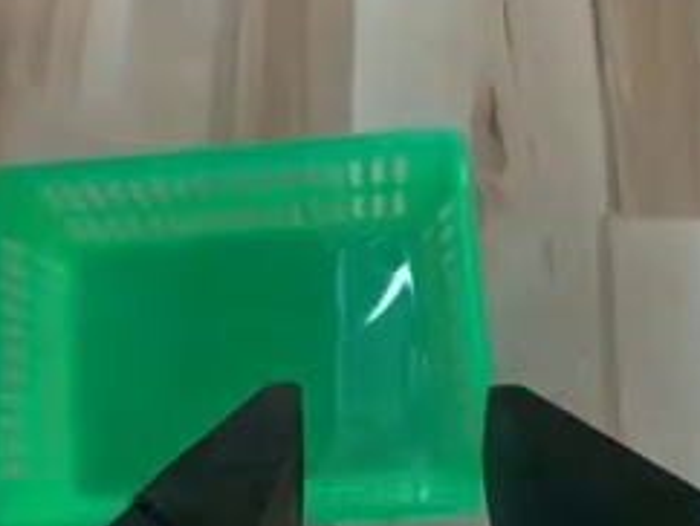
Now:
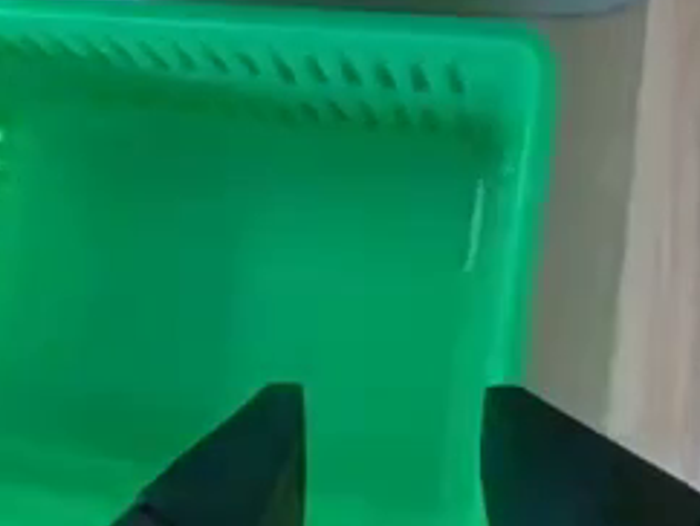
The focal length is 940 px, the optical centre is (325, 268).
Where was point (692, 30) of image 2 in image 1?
out of view
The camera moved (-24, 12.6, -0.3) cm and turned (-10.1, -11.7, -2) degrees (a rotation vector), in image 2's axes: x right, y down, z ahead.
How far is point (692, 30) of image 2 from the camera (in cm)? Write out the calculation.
Same point in image 1: out of view, so can't triangulate
Estimated depth ≈ 36.7 cm
